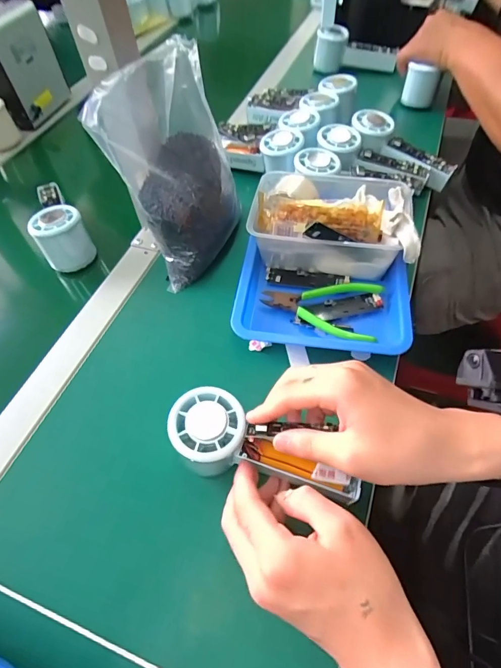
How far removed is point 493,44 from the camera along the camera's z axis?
1.717ft

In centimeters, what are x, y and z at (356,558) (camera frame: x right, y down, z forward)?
(6.3, 13.2, 23.1)

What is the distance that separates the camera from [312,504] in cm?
25.2

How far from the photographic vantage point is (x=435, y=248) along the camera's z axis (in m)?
0.667

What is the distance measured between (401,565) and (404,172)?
442mm

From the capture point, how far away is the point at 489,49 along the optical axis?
0.526 metres

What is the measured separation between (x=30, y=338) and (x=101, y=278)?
39.3 cm

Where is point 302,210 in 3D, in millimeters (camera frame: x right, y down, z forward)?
(53, -125, 397)

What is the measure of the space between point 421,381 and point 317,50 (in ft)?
2.614

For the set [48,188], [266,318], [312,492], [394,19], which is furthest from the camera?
[394,19]

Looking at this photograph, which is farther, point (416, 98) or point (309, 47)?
point (309, 47)

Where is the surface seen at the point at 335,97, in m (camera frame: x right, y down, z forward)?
(0.122, -0.341, 0.566)

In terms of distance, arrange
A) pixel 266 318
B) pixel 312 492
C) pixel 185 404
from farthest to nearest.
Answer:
pixel 266 318 → pixel 185 404 → pixel 312 492

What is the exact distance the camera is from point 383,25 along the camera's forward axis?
35.62 inches

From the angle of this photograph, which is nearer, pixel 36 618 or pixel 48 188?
pixel 36 618

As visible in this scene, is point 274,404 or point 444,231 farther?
point 444,231

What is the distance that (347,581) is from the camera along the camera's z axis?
0.734ft

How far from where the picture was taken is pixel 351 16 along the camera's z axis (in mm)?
893

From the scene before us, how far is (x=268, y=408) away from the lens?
11.13 inches

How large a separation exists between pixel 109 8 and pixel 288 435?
370 mm

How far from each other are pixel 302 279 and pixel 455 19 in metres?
0.501

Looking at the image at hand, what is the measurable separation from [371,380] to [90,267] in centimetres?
38.6

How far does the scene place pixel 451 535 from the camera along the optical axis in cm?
33.7
